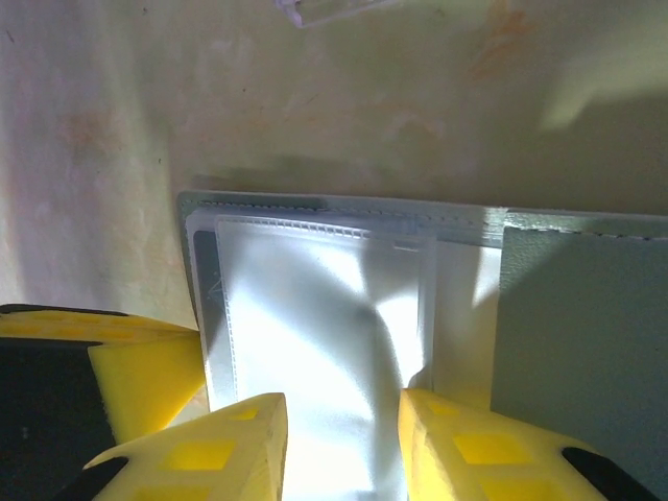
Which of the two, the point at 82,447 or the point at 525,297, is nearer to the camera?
the point at 525,297

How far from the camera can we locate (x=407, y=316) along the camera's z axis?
87mm

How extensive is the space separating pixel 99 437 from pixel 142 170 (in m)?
0.09

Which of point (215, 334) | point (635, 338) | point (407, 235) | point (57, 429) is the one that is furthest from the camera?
point (215, 334)

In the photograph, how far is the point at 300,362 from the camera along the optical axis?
0.11m

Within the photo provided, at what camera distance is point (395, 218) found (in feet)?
0.28

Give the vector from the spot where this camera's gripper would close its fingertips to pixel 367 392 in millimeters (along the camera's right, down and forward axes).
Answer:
(6, -2, 6)

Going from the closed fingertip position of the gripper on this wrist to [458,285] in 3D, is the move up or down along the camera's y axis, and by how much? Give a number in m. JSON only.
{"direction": "up", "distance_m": 0.030}

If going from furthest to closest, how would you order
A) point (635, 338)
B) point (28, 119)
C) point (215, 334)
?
1. point (28, 119)
2. point (215, 334)
3. point (635, 338)

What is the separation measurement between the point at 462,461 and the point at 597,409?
26 millimetres

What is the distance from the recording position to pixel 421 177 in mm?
85

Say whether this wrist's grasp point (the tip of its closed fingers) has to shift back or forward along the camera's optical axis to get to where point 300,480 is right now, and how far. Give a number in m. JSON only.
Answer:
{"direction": "forward", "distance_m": 0.026}

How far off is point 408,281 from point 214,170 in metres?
0.07

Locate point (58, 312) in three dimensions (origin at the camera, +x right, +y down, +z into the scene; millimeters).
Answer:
(-96, 21, 140)

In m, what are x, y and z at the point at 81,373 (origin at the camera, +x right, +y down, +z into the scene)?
(-0.067, 0.032, 0.105)

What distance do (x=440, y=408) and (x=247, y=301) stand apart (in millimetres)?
60

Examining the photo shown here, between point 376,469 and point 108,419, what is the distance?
0.237 feet

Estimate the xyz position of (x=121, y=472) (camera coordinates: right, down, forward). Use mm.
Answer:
(-32, 33, 60)

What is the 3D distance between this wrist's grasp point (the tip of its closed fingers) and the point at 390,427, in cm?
1.4

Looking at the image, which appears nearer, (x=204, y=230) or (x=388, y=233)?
(x=388, y=233)

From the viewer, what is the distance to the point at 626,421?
0.07 metres

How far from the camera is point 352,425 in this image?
0.10 meters

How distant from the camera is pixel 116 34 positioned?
14.3 cm

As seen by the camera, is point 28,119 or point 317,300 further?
point 28,119

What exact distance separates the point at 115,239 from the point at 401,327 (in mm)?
146

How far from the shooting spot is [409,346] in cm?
8.9

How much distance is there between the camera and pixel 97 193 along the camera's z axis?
180mm
